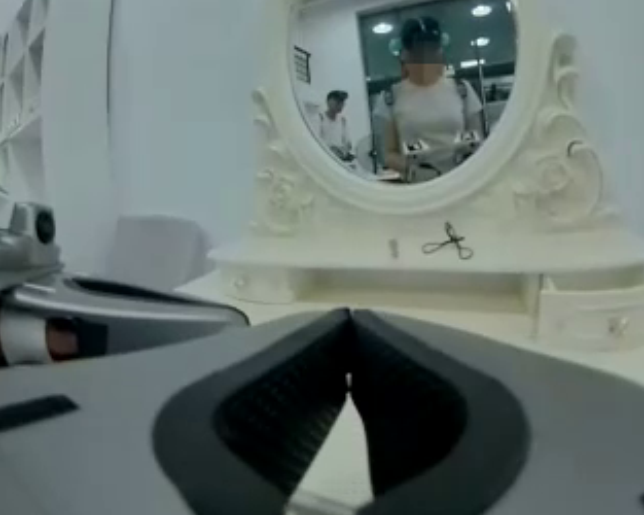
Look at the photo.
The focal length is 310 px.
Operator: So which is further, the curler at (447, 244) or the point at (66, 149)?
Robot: The point at (66, 149)
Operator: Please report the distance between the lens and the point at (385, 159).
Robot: Approx. 54.8 cm
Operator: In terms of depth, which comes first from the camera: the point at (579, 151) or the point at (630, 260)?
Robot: The point at (630, 260)
